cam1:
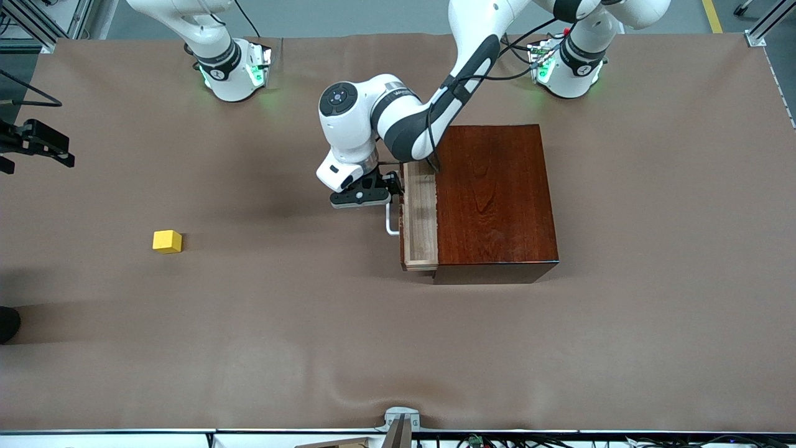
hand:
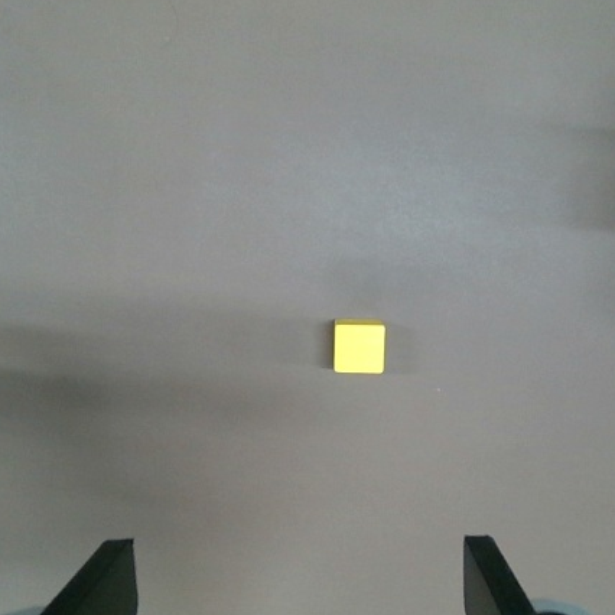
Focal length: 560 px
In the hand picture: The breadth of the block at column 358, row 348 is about 0.05 meters.
